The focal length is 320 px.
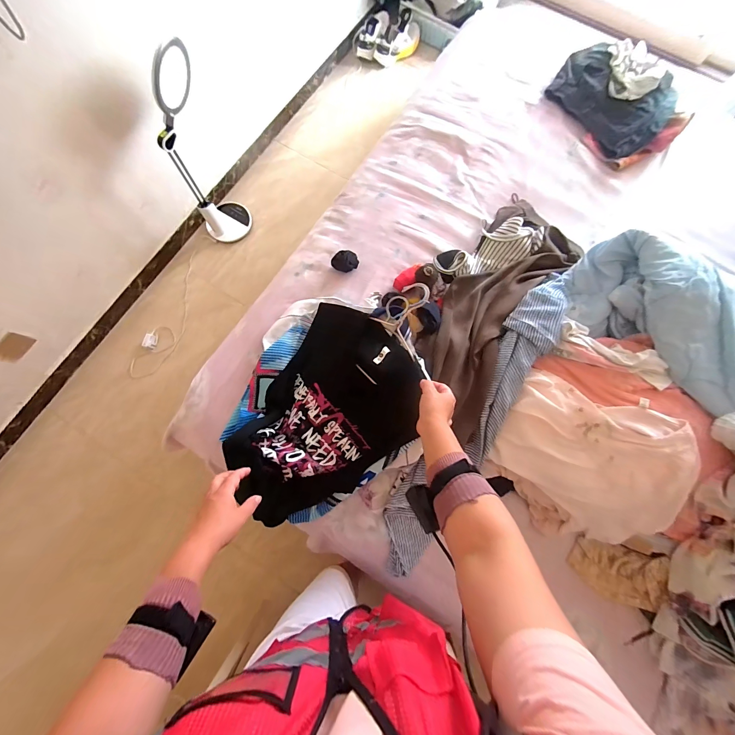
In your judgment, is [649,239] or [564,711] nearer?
[564,711]

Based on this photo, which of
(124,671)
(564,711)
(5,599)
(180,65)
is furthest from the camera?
(5,599)

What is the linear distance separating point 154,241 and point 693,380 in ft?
5.67

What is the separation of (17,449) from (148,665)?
4.381 ft

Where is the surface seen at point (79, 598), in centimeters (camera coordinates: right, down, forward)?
(-104.0, 83.1, 114.9)

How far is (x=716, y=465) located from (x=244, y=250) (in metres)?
1.63

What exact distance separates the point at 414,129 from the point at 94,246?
116.7 cm

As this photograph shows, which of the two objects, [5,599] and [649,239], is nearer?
[649,239]

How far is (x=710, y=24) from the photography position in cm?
141.2

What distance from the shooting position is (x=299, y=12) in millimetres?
1304

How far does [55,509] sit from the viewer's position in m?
1.17

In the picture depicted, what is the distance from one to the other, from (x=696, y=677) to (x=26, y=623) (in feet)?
6.40

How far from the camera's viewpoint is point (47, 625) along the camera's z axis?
3.702ft

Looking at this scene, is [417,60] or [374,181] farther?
[417,60]

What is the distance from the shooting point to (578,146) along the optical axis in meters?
0.98

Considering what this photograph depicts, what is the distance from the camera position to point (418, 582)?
0.73 metres

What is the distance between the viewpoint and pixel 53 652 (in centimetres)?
110.7

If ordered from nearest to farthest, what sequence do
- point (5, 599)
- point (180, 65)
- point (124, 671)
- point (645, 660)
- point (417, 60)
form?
1. point (124, 671)
2. point (645, 660)
3. point (180, 65)
4. point (5, 599)
5. point (417, 60)

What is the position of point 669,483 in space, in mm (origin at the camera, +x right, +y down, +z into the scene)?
(617, 237, 652)

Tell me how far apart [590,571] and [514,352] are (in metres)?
0.52

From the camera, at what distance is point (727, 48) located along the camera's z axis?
1.40 meters

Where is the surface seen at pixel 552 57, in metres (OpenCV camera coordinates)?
(0.645, -1.081, 1.110)

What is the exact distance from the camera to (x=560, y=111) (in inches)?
39.31
